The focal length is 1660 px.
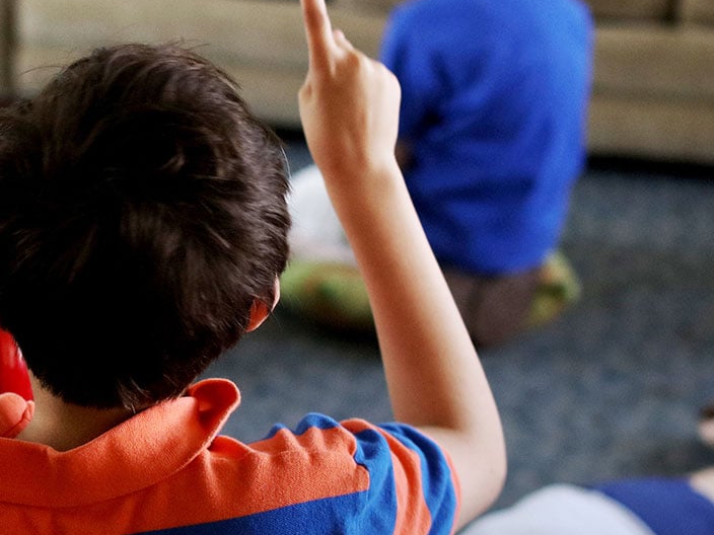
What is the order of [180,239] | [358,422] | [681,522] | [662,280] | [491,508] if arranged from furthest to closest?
[662,280] → [491,508] → [681,522] → [358,422] → [180,239]

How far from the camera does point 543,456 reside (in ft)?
6.69

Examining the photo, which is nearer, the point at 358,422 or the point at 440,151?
the point at 358,422

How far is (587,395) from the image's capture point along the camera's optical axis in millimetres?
2221

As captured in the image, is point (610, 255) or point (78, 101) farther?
point (610, 255)

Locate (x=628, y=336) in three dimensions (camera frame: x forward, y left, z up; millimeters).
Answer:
(2420, -385, -100)

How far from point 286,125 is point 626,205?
2.24 ft

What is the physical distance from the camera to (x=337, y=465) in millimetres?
760

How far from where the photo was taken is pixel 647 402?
7.25 ft

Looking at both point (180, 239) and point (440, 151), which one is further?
point (440, 151)

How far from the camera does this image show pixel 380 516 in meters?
0.78

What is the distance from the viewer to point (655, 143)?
9.91 feet

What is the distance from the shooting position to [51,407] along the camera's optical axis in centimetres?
75

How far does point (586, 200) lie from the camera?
298 centimetres

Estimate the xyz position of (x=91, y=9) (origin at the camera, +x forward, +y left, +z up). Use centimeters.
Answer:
(307, 49, 48)

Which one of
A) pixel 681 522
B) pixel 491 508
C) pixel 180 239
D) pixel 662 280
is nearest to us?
pixel 180 239

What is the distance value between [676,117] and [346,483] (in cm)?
233

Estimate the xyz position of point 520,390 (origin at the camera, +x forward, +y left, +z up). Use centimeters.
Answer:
(222, -21, -16)

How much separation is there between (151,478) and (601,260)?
204 cm

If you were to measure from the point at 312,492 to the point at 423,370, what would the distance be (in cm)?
10

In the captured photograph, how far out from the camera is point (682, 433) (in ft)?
6.97

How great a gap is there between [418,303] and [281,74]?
7.63ft

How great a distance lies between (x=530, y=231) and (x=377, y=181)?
1.57 meters
